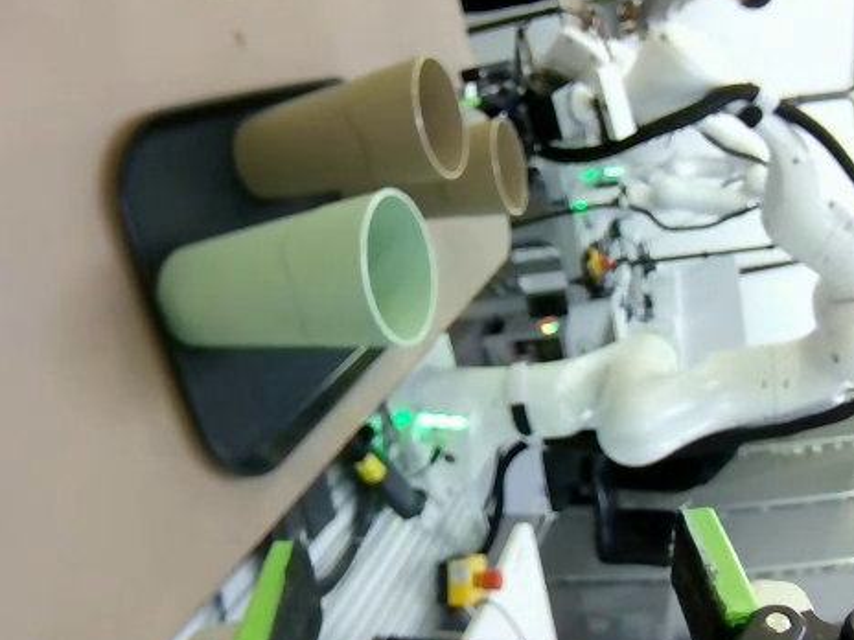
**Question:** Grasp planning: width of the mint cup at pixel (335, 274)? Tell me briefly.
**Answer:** Probably around 0.073 m.

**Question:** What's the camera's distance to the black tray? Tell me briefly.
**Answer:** It's roughly 0.475 m from the lens.

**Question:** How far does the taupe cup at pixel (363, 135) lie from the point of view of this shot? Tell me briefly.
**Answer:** 0.422 m.

